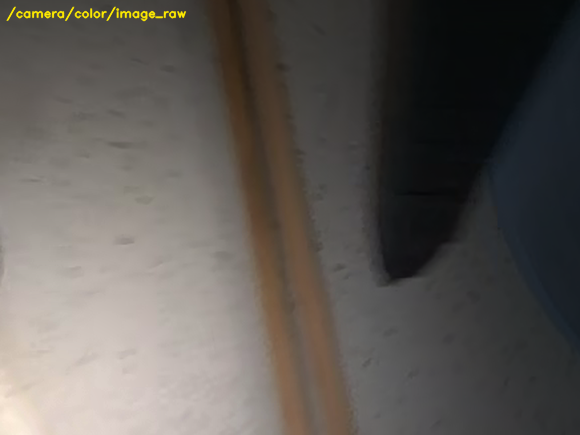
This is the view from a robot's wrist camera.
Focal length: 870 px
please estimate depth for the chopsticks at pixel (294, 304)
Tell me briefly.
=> Estimated at 264 millimetres.
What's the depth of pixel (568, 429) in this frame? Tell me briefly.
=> I'd say 261 millimetres.
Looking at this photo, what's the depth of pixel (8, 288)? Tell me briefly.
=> Its depth is about 289 millimetres.
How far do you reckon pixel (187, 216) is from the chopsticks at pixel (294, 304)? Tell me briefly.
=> ~42 millimetres
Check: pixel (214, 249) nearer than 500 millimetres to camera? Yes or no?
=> Yes.
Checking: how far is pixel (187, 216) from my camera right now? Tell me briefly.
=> 262 millimetres, roughly.
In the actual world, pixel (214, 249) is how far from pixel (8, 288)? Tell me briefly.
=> Just about 78 millimetres.
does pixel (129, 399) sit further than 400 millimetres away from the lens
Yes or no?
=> No.
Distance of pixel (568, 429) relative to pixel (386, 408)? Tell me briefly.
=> Estimated: 54 millimetres.
